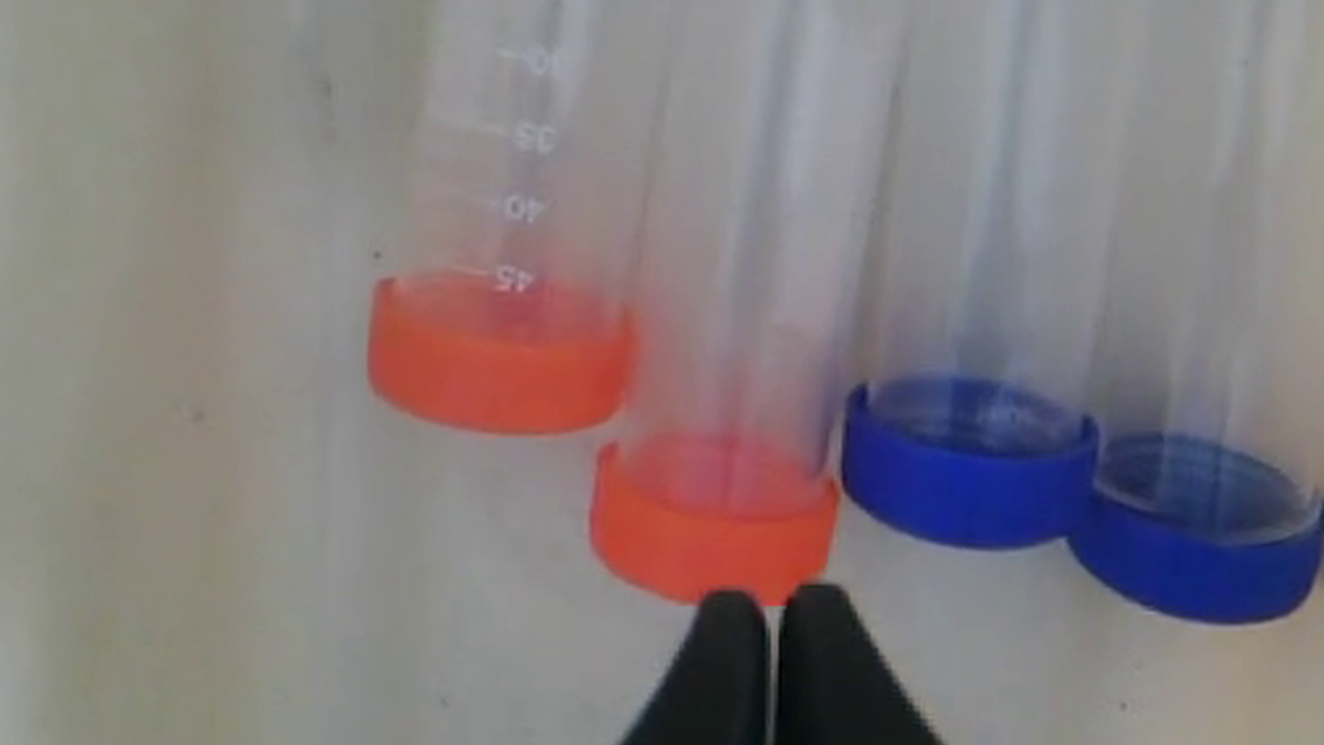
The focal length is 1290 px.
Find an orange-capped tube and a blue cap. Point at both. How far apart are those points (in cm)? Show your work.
Orange-capped tube: at (714, 494), depth: about 16.9 cm
Blue cap: at (971, 463), depth: about 16.2 cm
Offset in the image plane: about 3.3 cm
Depth offset = 16.9 - 16.2 = 0.7 cm
Total distance = sqrt(offset in the image plane^2 + depth offset^2) = sqrt(3.3^2 + 0.7^2) = 3.4 cm
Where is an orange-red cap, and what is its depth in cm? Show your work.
Position in the image: (467, 355)
Opposite edges: (371, 339), (626, 373)
Size in the image = sqrt((626 - 371)^2 + (373 - 339)^2) = 257 px
True size: about 3.2 cm
Depth = focal length * true size / size in the image = 1290 * 3.2 / 257 = 16.1 cm
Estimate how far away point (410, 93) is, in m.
0.180
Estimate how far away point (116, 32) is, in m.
0.151
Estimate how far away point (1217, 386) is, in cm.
18.9
